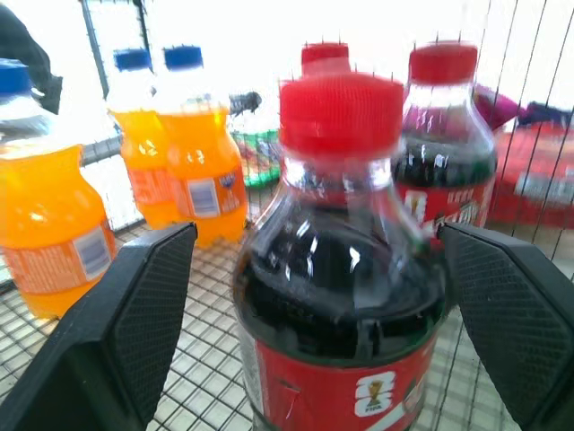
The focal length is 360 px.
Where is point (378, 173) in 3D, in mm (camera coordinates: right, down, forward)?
(24, -10, 89)

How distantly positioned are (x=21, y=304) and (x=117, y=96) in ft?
0.596

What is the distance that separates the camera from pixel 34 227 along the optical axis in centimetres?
20.8

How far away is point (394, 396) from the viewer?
0.341 feet

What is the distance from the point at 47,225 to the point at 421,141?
0.222 m

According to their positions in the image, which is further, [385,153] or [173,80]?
[173,80]

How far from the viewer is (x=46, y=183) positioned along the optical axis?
20.8 cm

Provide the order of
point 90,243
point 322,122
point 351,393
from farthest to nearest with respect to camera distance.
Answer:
point 90,243, point 351,393, point 322,122

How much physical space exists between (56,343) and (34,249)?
0.633 feet

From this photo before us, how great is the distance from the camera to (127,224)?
14.31 inches

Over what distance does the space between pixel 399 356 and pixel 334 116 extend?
0.066 metres

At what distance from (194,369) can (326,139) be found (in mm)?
184

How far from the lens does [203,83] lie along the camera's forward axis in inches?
11.04

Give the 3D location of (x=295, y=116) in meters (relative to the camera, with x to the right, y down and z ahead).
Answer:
(0.003, -0.023, 0.082)

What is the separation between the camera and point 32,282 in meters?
0.219

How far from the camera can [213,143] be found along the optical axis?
290mm

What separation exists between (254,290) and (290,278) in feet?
0.040

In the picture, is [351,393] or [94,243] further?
[94,243]

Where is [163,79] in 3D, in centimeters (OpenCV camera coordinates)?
(-9.2, -10.5, 27.4)

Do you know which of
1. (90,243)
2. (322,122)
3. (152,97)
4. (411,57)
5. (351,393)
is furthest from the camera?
(152,97)

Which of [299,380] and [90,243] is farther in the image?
[90,243]

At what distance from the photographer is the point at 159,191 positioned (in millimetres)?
309

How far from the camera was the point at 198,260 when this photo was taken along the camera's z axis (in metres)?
0.310
